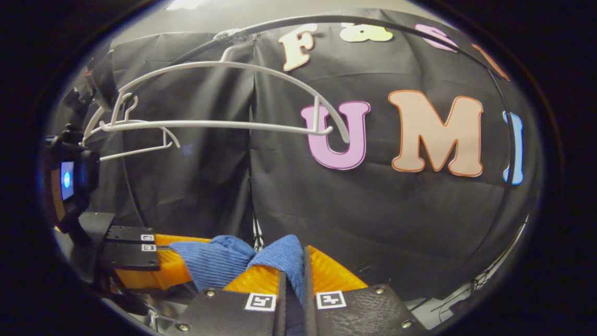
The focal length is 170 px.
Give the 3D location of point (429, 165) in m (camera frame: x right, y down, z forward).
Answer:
(0.424, -0.020, 0.413)

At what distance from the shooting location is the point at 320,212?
0.680 meters

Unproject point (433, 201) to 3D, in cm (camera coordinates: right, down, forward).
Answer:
(45.9, 11.6, 41.0)

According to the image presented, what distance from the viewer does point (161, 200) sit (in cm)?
45.3

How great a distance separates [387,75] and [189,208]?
967 mm

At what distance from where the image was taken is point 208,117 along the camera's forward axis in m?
0.639

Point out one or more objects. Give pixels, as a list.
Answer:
- white hanger (219,124)

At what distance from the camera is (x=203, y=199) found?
630 millimetres

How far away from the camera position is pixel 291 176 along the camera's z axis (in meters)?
0.756

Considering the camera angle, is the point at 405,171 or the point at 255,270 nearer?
the point at 255,270

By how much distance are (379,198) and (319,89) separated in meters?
0.539

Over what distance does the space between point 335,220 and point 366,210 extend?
0.141m

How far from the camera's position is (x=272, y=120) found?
0.806 m

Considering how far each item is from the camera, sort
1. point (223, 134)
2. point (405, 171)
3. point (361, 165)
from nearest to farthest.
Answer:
point (405, 171) → point (361, 165) → point (223, 134)

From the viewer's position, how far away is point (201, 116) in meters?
0.609

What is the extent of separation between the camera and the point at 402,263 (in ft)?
1.527

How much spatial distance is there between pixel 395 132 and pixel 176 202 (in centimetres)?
85.7

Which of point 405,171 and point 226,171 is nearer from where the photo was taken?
point 405,171
